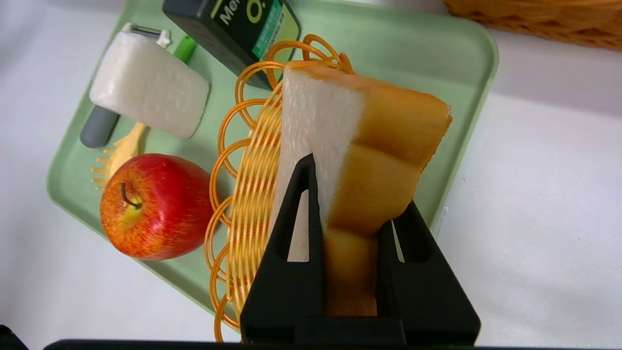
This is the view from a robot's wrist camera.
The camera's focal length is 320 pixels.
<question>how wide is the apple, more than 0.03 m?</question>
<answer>yes</answer>
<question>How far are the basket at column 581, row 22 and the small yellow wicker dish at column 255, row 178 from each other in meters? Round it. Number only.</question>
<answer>0.21</answer>
